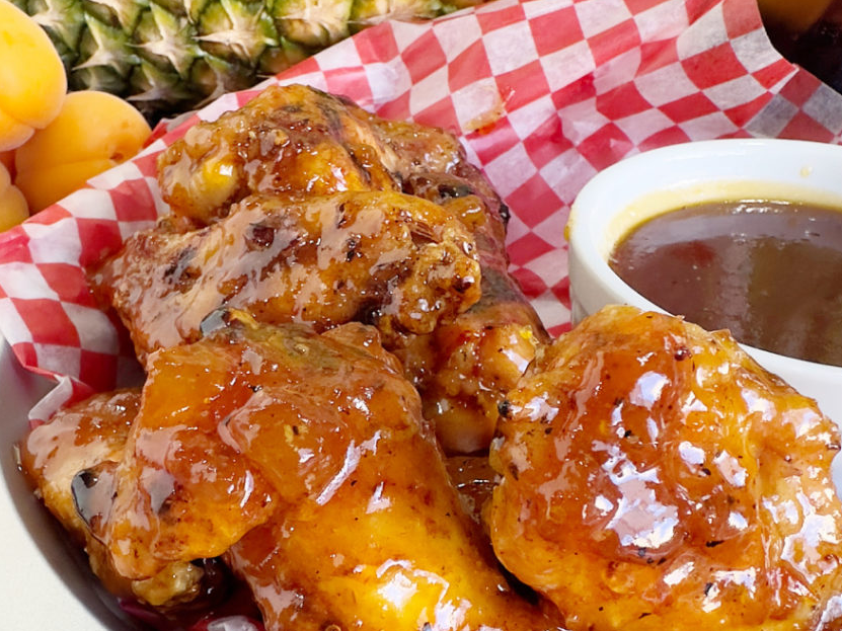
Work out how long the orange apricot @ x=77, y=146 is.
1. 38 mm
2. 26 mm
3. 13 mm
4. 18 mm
1. 38 mm
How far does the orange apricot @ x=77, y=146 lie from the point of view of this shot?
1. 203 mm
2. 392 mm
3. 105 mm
2. 392 mm
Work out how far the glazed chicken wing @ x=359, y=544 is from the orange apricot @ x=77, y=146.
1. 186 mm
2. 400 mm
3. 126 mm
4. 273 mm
1. 186 mm
